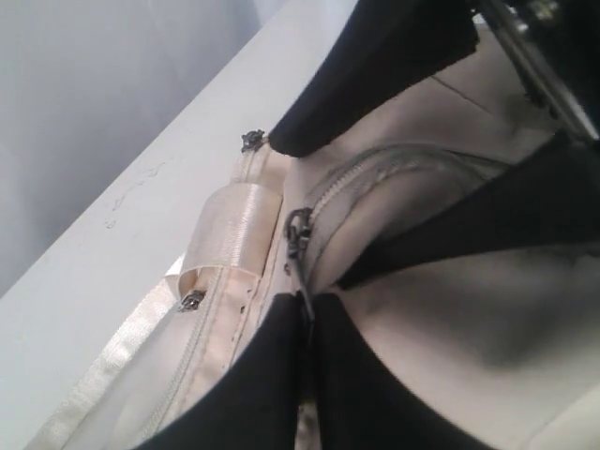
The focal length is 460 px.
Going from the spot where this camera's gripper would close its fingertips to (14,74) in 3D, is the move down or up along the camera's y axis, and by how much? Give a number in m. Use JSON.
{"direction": "up", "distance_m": 0.152}

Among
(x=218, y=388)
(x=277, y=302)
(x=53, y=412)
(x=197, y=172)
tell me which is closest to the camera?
(x=218, y=388)

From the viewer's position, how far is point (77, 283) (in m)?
0.389

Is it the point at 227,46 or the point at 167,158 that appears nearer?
the point at 167,158

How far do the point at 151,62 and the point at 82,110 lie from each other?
115mm

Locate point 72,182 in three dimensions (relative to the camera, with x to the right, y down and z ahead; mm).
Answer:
(-248, -24, 512)

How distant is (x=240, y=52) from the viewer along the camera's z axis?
2.023 ft

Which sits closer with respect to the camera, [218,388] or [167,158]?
[218,388]

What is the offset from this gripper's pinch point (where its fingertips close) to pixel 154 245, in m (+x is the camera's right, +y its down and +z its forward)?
(-0.127, 0.003, 0.281)

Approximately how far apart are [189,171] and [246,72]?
6.95 inches

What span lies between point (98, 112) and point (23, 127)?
89 millimetres

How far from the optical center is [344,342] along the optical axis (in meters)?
0.090

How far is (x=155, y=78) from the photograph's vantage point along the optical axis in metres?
0.589

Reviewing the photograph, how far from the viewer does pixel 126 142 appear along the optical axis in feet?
1.863

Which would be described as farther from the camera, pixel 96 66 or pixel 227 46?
pixel 227 46

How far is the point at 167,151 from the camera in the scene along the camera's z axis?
1.620 ft

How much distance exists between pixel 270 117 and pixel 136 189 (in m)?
0.158

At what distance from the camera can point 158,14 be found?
573mm

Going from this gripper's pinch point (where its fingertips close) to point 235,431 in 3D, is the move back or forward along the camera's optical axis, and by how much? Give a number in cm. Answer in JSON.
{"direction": "back", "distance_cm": 5.7}

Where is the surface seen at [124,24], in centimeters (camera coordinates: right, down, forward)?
(-19.8, -20.4, 52.9)

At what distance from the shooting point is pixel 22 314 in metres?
0.378

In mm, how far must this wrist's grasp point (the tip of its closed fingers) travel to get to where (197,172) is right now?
360

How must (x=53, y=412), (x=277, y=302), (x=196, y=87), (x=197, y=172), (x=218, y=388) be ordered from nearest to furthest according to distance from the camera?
(x=218, y=388) < (x=277, y=302) < (x=53, y=412) < (x=197, y=172) < (x=196, y=87)

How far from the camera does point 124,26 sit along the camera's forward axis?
0.529 meters

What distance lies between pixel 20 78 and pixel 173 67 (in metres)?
0.211

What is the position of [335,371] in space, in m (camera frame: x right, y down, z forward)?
(0.006, 0.029, 0.081)

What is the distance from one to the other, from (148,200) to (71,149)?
0.419ft
